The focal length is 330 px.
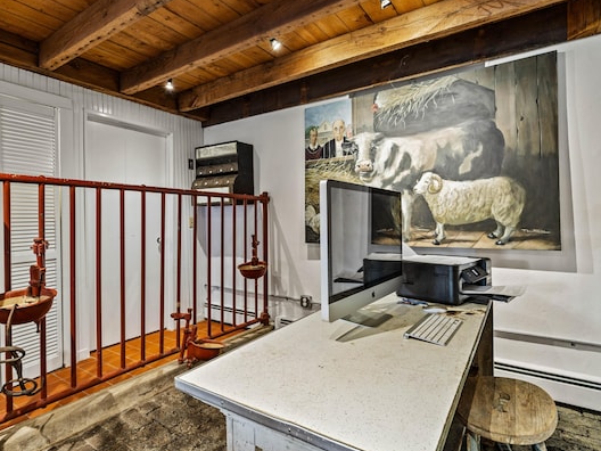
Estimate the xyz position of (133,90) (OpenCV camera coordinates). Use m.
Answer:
(-1.46, -1.18, 2.92)

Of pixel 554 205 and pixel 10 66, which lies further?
pixel 10 66

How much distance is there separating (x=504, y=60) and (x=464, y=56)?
0.81 ft

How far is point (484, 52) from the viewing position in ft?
6.97

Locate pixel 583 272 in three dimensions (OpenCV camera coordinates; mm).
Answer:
(1629, 271, 1863)

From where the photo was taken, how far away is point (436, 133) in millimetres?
2253

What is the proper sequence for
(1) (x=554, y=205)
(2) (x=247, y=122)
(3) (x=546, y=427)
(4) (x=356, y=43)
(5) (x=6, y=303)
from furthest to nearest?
(2) (x=247, y=122), (4) (x=356, y=43), (1) (x=554, y=205), (5) (x=6, y=303), (3) (x=546, y=427)

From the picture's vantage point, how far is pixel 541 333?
78.5 inches

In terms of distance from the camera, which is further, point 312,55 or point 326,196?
point 312,55

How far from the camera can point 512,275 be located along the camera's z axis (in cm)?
205

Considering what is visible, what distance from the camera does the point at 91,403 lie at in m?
1.61

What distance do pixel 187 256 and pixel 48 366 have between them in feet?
4.68

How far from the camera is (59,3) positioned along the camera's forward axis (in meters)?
2.04

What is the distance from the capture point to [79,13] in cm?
213

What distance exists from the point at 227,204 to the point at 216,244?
0.52 m

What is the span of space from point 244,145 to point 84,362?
2.34 m

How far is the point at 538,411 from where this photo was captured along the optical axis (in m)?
1.13

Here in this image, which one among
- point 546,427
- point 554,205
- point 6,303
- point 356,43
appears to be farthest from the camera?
point 356,43

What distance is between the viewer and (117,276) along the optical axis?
3.30 metres

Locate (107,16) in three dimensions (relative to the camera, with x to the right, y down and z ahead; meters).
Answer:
(-1.11, -1.21, 1.92)

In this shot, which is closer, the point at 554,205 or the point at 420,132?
the point at 554,205

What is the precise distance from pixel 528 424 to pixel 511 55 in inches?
81.3

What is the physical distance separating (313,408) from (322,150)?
230 cm
